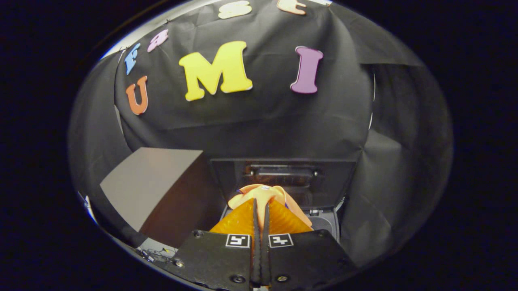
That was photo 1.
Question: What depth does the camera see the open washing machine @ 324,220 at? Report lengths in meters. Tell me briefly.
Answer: 0.300 m.

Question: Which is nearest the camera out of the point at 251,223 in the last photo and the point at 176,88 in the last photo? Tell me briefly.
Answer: The point at 251,223 in the last photo, it seems.

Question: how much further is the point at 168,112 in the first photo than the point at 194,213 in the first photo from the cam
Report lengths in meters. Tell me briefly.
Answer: Estimated 0.321 m.

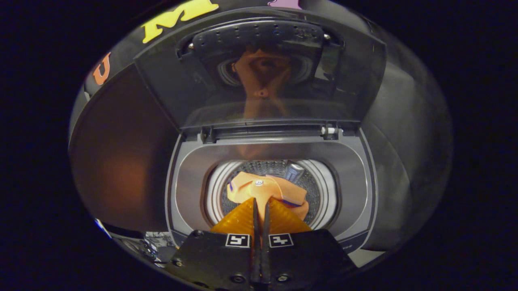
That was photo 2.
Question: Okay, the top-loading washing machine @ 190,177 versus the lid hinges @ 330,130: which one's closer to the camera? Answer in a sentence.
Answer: Pretty sure it's the lid hinges.

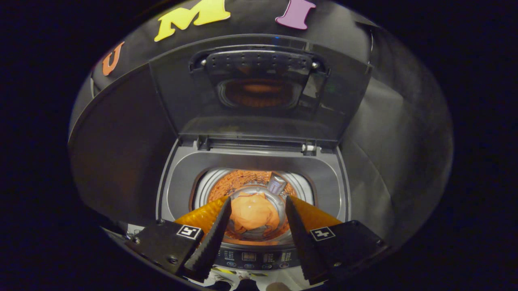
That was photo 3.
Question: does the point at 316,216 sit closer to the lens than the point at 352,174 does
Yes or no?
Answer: Yes

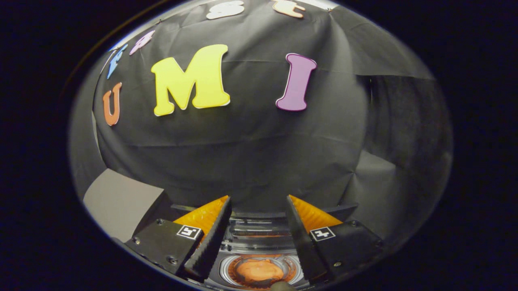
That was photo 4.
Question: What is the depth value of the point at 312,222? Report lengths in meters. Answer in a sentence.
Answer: I'd estimate 0.083 m.

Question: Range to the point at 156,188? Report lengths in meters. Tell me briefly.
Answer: Around 0.204 m.

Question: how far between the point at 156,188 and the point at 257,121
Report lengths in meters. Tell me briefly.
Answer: Best guess: 0.439 m.

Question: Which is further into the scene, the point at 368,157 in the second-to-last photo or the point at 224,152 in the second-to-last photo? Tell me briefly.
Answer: the point at 368,157 in the second-to-last photo

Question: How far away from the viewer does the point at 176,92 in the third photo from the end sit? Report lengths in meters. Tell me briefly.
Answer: 0.154 m or so.

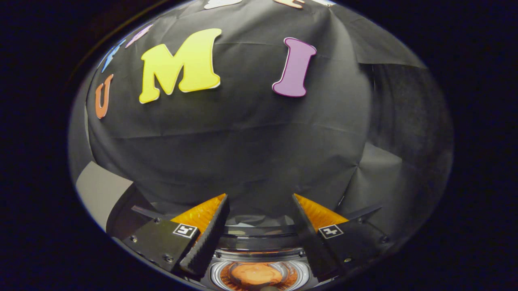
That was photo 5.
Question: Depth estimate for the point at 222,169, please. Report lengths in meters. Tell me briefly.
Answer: 0.554 m, roughly.

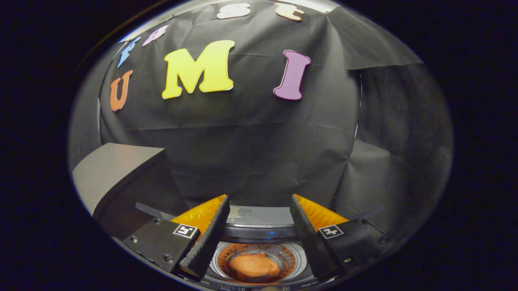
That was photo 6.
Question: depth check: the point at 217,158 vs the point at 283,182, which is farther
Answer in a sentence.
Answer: It's the point at 283,182.

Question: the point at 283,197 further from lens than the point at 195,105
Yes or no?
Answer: Yes

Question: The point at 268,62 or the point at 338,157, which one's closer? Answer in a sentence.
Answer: The point at 268,62 is the nearer one.

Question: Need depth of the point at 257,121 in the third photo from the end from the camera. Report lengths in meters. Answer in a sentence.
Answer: The point at 257,121 in the third photo from the end sits about 0.514 m away.

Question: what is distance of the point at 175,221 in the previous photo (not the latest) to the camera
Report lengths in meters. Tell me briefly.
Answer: Around 0.070 m.

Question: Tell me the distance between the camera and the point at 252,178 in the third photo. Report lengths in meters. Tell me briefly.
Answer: 0.282 m or so.

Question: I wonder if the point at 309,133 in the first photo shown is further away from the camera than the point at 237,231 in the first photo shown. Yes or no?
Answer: Yes

